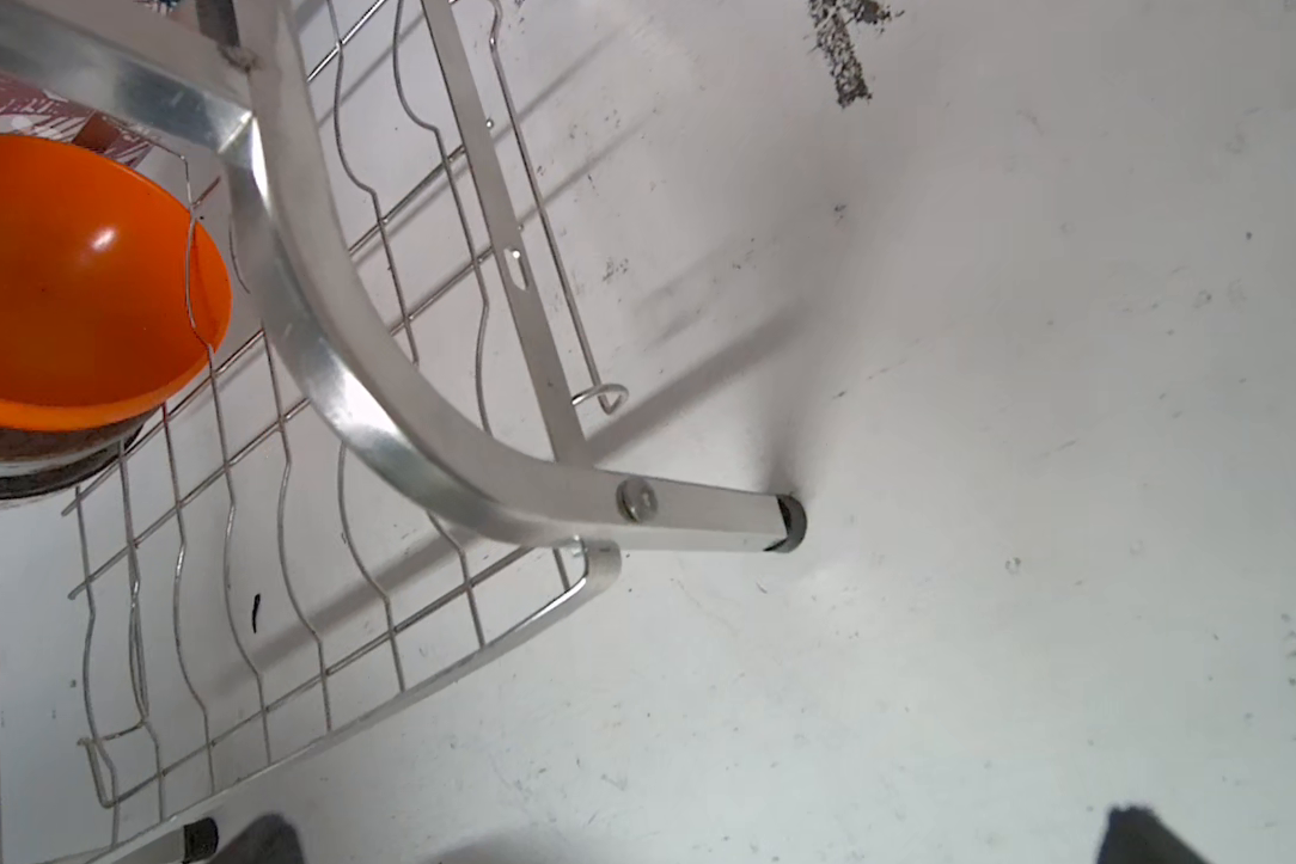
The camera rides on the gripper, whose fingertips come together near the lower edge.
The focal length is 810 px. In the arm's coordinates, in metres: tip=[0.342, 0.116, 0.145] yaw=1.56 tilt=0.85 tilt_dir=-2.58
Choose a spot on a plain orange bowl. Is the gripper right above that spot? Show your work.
Plain orange bowl: at (17, 271)
Going straight down, the gripper lands at: (966, 703)
Offset right in the image ~ -0.315 m
Offset up in the image ~ 0.137 m
Image right, in the arm's axes = (cos(yaw), sin(yaw)) = (cos(1.56), sin(1.56)) = (0.011, 1.000)
Image up, in the arm's axes = (-sin(yaw), cos(yaw)) = (-1.000, 0.011)
Move = offset right * image right + offset up * image up = -0.315 * (0.011, 1.000) + 0.137 * (-1.000, 0.011) = (-0.140, -0.313) m
Goal = tip + move = (0.342, 0.116) + (-0.140, -0.313) = (0.202, -0.197) m
Distance to move = sqrt((-0.140)**2 + (-0.313)**2) = 0.343 m
Lined up (within 0.02 m)? 0.343 >= 0.02, so no
